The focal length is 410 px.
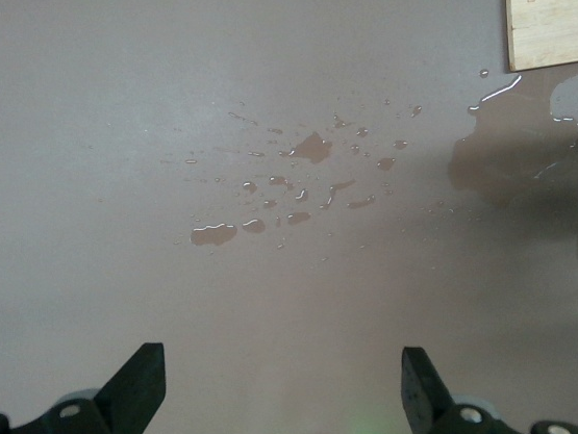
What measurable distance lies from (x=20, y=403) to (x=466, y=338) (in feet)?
2.50

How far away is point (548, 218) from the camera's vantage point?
59.2 centimetres

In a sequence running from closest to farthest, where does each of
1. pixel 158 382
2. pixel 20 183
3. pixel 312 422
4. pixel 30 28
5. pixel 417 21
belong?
pixel 158 382
pixel 417 21
pixel 30 28
pixel 20 183
pixel 312 422

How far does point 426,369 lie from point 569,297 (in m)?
0.64

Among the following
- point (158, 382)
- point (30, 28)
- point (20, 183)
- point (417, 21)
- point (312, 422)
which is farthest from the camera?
point (312, 422)

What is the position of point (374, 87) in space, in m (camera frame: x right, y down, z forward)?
(0.122, -0.185, 0.570)

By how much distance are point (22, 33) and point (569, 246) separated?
86.5 cm

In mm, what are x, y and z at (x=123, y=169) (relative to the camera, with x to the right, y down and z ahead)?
(-248, -72, 618)

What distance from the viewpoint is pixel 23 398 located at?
2.328ft

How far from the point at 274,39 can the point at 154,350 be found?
1.693ft

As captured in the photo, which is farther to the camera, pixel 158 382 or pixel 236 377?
pixel 236 377

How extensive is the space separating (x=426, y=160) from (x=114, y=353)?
1.940 feet

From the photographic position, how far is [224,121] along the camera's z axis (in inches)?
23.35

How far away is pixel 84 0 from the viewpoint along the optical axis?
57.1 centimetres

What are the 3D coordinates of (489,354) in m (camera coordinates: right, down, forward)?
(0.330, 0.226, 0.643)

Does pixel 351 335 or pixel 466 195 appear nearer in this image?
pixel 466 195

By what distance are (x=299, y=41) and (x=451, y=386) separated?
0.60 m

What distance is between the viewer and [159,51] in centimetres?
57.9

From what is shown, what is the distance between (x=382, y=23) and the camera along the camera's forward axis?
552mm

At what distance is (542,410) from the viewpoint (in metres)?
0.66

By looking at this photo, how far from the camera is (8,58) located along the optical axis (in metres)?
0.59

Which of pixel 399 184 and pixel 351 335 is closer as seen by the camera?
pixel 399 184

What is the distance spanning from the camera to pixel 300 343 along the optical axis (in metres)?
0.66
